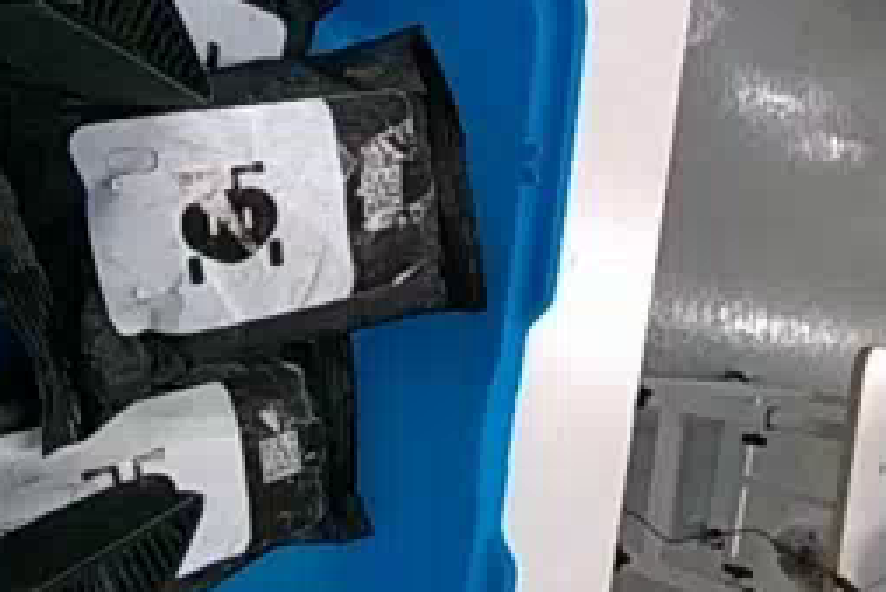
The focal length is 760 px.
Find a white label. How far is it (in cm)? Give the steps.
Location: (218, 215)
Edge pixels: (92, 237), (344, 195)
Size in the image = sqrt((344 - 92)^2 + (237 - 195)^2) = 255 px
True size: about 6.6 cm
Depth = focal length * true size / size in the image = 760 * 6.6 / 255 = 19.7 cm
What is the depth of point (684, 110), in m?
1.939
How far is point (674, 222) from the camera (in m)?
1.961
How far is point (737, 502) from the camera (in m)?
2.157
